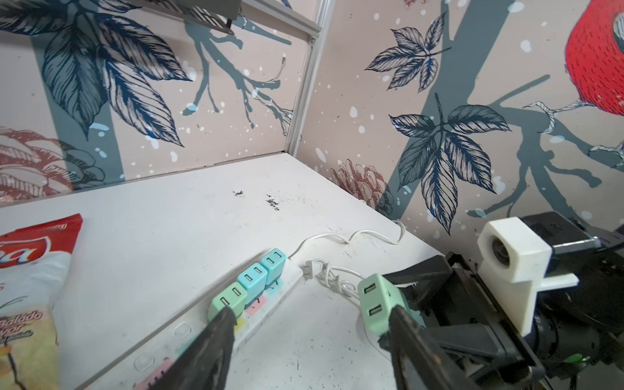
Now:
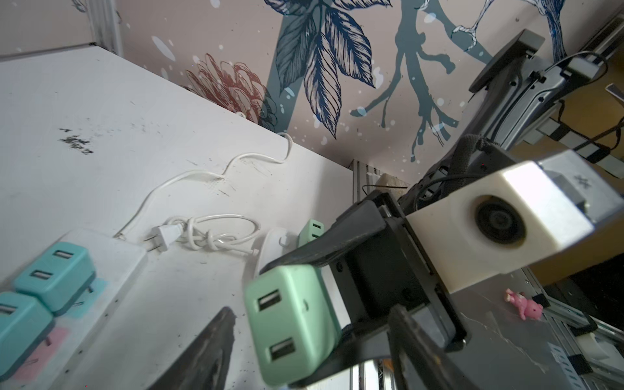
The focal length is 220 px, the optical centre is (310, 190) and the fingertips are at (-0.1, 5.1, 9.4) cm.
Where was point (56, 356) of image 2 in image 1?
[260, 310]
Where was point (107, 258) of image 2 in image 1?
[285, 269]
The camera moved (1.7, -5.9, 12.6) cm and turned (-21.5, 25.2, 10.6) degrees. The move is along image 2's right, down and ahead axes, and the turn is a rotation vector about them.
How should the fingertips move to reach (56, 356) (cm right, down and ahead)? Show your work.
Match in image 1: (260, 310)
Lens distortion: small
With the camera's turn undone = (260, 310) rotated by (21.5, -25.2, -10.6) degrees = (174, 246)
Disparity in x = 174 - 56 = 118 px
Pixels from centre = 174 - 310 = -136 px
Depth = (focal length * move right - pixels from centre * move ahead) / disparity = (220 * 1.7 - (-136) * 12.6) / 118 = (374 - (-1713.6)) / 118 = 2087.6 / 118 = 17.7 cm
Right of the camera ≈ -20.6 cm
Down from the camera ≈ 12.6 cm
Offset = (right, down, depth) - fingertips = (-20.6, 12.6, 17.7) - (-0.1, 5.1, 9.4) = (-20.5, 7.5, 8.3) cm
Would closing now pinch that exact spot? no
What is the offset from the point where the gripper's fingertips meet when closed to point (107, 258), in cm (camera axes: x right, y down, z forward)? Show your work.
Match in image 1: (285, 269)
Lens distortion: small
With the camera's turn undone = (285, 269) rotated by (21.5, -25.2, -10.6) degrees = (189, 200)
Disparity in x = 189 - 107 = 82 px
Pixels from centre = 189 - 310 = -121 px
Depth = (focal length * move right - pixels from centre * move ahead) / disparity = (220 * 1.7 - (-121) * 12.6) / 82 = (374 - (-1524.6)) / 82 = 1898.6 / 82 = 23.2 cm
Right of the camera ≈ -21.6 cm
Down from the camera ≈ 6.9 cm
Offset = (right, down, depth) - fingertips = (-21.6, 6.9, 23.2) - (-0.1, 5.1, 9.4) = (-21.5, 1.8, 13.8) cm
Would closing now pinch that exact spot? no
